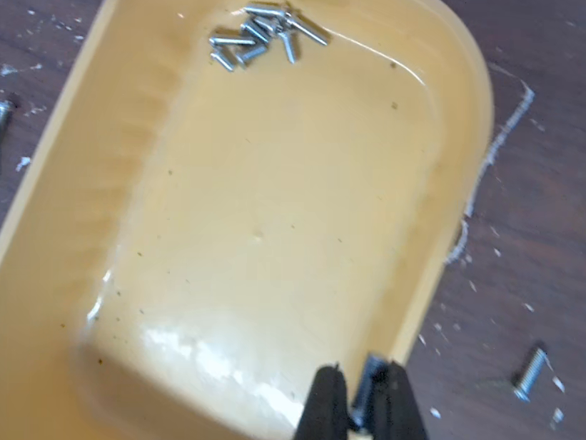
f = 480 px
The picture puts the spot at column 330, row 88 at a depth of 244 millimetres.
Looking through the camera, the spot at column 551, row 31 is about 219 millimetres away.
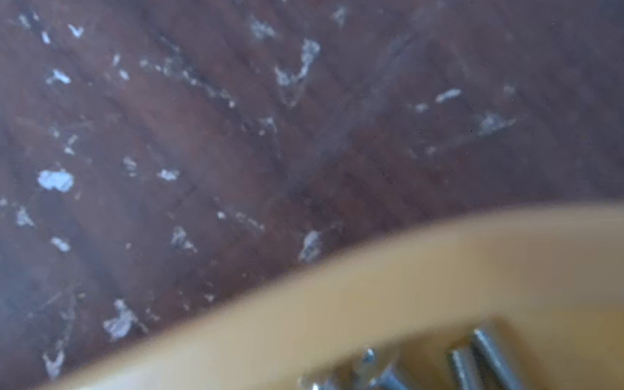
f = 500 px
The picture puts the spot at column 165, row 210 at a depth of 99 millimetres.
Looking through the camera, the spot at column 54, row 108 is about 101 millimetres away.
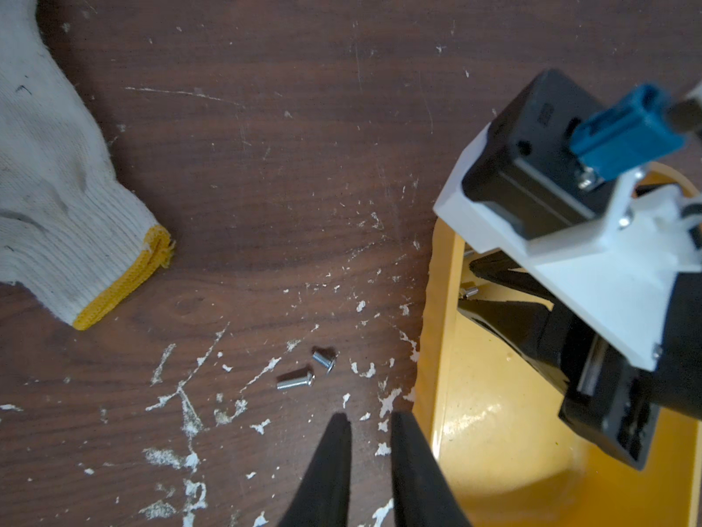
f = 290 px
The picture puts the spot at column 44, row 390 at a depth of 184 millimetres.
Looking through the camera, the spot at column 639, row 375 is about 102 millimetres away.
